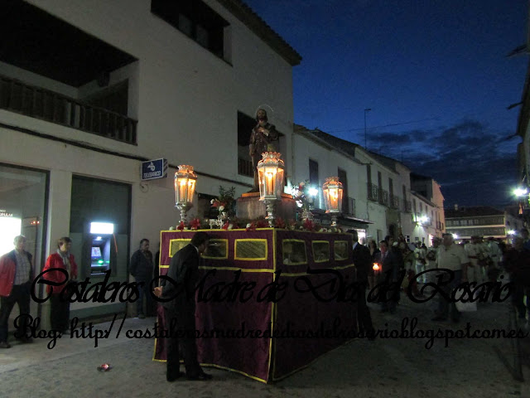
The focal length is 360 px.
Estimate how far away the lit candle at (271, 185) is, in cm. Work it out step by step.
Endpoints: (270, 172), (271, 195)
Real size ≈ 33.9 cm
Apparent size = √((271 - 270)² + (195 - 172)²) = 23 px
Distance = focal length × real size / apparent size = 360 × 33.9 / 23 = 530.6 cm
